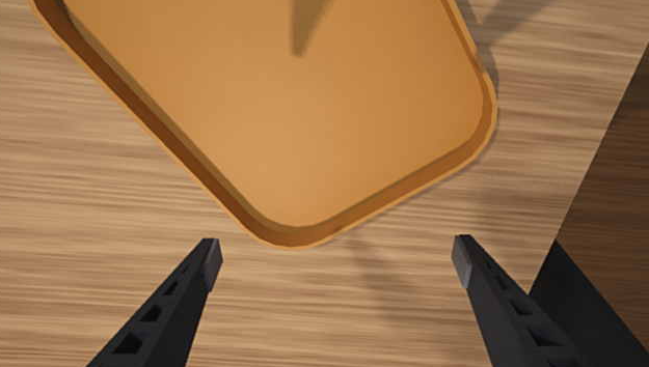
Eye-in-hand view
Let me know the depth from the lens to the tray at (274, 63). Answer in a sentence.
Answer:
The range from the camera to the tray at (274, 63) is 21.6 cm.
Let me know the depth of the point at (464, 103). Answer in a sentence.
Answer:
The range from the camera to the point at (464, 103) is 22.5 cm.
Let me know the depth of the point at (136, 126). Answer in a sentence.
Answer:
The range from the camera to the point at (136, 126) is 24.0 cm.
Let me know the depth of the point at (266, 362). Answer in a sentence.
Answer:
The range from the camera to the point at (266, 362) is 35.3 cm.
